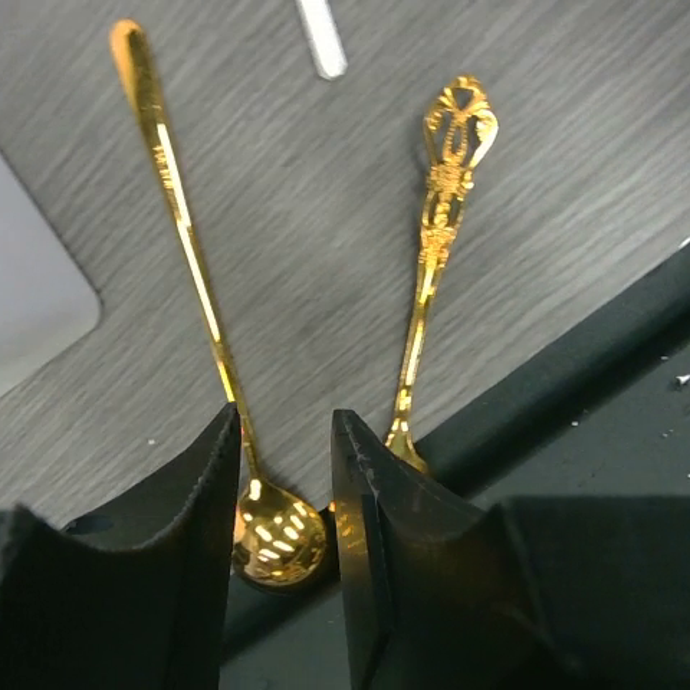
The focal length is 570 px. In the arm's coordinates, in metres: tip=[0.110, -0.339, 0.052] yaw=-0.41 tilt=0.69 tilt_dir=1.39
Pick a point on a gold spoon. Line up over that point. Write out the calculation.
Gold spoon: at (281, 535)
Going straight down, the gripper lands at: (314, 378)
Error right in the picture ~ -0.011 m
Error up in the picture ~ -0.059 m
Picture right, in the arm's axes = (cos(yaw), sin(yaw)) = (cos(-0.41), sin(-0.41)) = (0.917, -0.399)
Picture up, in the arm's axes = (-sin(yaw), cos(yaw)) = (0.399, 0.917)
Move = error right * picture right + error up * picture up = -0.011 * (0.917, -0.399) + (-0.059) * (0.399, 0.917) = (-0.034, -0.050) m
Target = tip + move = (0.110, -0.339) + (-0.034, -0.050) = (0.076, -0.389) m
Distance to move = sqrt((-0.034)**2 + (-0.050)**2) = 0.060 m
Lined up before moving (within 0.02 m)? 0.060 >= 0.02, so no
